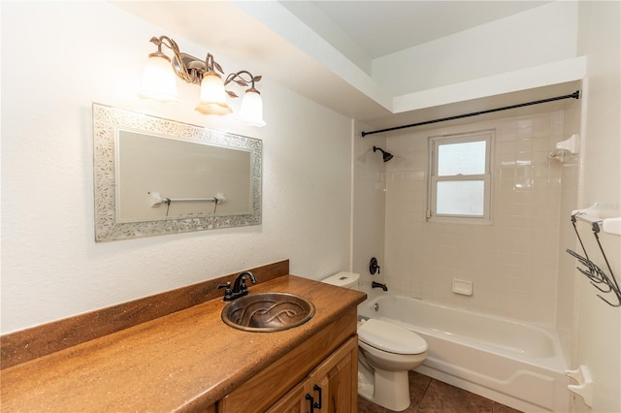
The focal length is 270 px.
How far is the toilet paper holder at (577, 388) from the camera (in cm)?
117.8
